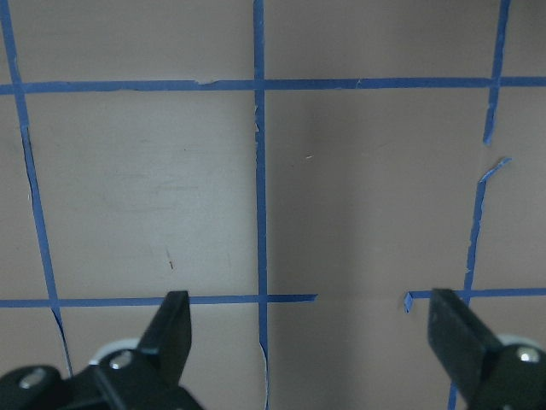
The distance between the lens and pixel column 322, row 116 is 0.406 m.
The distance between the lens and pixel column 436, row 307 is 0.137 m.
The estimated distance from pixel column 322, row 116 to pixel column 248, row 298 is 0.220 m.
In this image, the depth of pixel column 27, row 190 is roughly 0.416 m.
